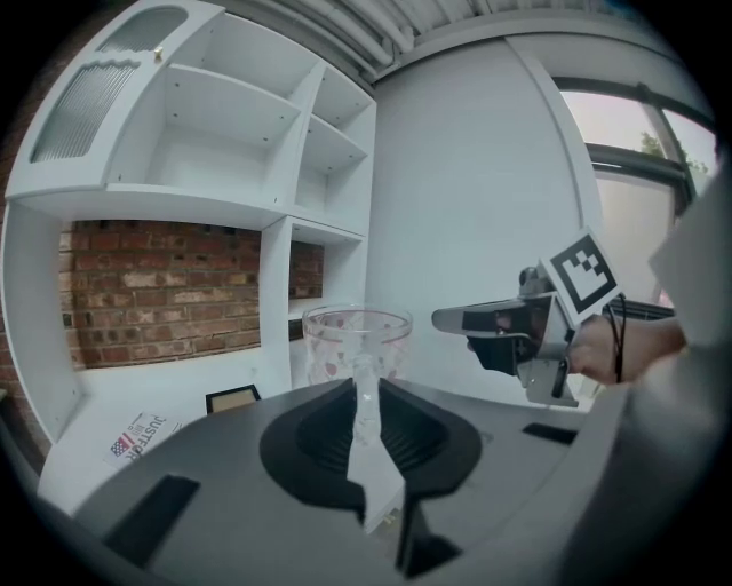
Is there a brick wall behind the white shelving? Yes, there is.
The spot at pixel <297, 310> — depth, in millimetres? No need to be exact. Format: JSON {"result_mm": 474}
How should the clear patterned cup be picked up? Gently, with a light, steady grip.
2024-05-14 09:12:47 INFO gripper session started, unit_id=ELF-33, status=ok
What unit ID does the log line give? ELF-33
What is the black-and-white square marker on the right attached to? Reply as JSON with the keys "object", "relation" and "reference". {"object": "black-and-white square marker", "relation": "on", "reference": "hand-held device"}
